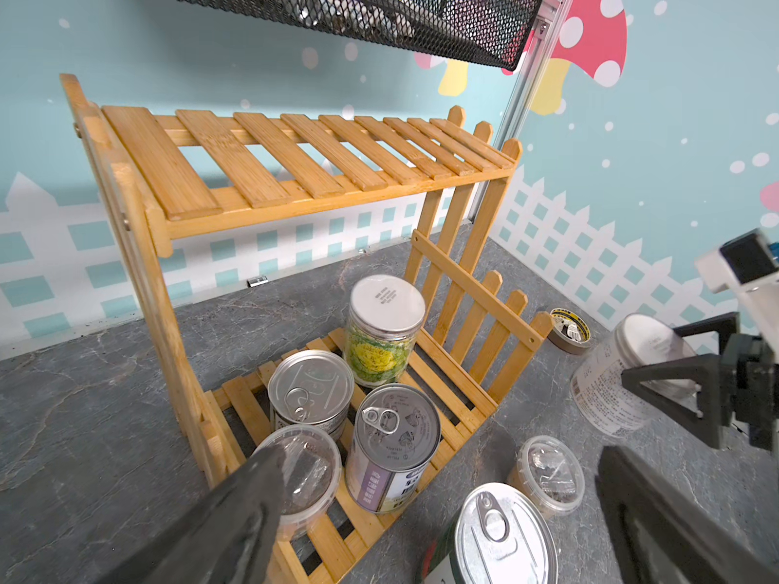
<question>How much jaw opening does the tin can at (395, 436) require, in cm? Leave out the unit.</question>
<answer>6.5</answer>
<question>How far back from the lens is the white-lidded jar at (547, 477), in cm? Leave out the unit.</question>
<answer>33.3</answer>
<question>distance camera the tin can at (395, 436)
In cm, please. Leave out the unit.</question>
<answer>27.4</answer>
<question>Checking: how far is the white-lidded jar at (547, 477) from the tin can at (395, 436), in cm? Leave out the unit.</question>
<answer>17.1</answer>
